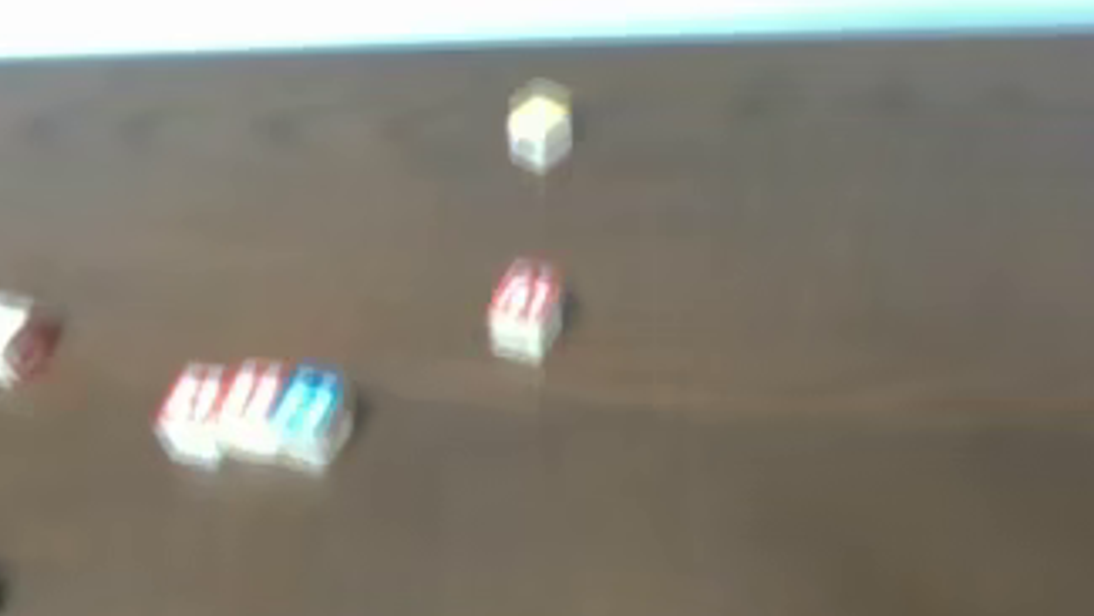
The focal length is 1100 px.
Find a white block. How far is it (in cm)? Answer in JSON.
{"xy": [536, 129], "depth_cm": 69.9}
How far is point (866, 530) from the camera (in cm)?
49.9
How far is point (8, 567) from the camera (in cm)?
54.9
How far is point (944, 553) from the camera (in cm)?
48.6
